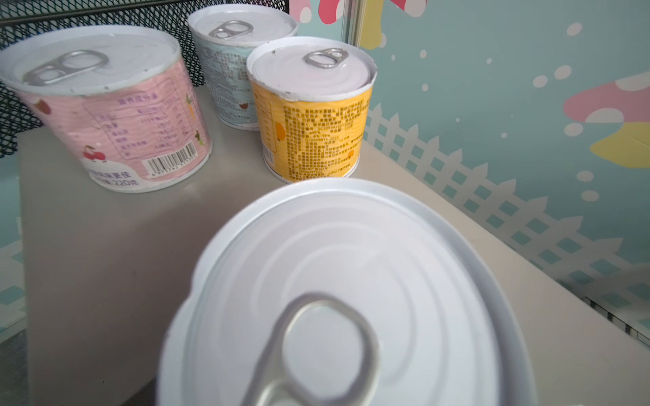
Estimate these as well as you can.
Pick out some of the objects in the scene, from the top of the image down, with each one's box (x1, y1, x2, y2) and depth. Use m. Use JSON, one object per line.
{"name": "pink can", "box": [0, 25, 212, 193], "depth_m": 0.107}
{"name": "yellow can", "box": [246, 37, 377, 183], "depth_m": 0.110}

